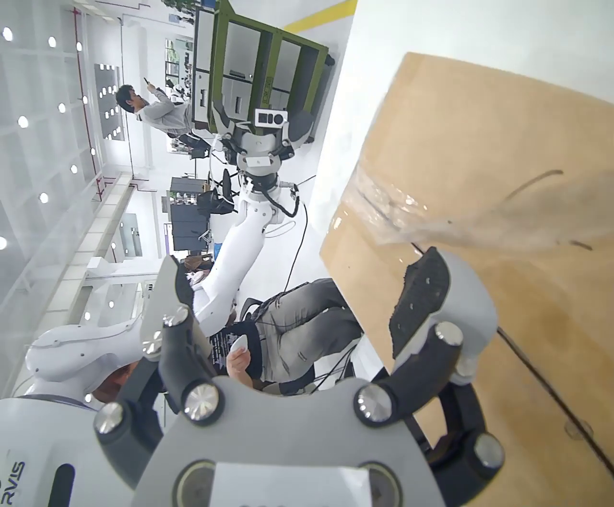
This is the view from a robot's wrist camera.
The point at (x=62, y=301) lies at roughly 4.30 meters from the camera.
The point at (x=387, y=224) has a depth from the camera of 0.21 meters.
The depth of the point at (x=517, y=331) is 0.12 meters.
The picture puts the point at (x=159, y=184) at a depth of 5.64 meters.
Measured from the camera, the point at (x=238, y=84) is 1.64 meters away.
The point at (x=289, y=52) is at a depth of 1.46 meters.
The point at (x=286, y=324) is at a depth of 1.07 meters.
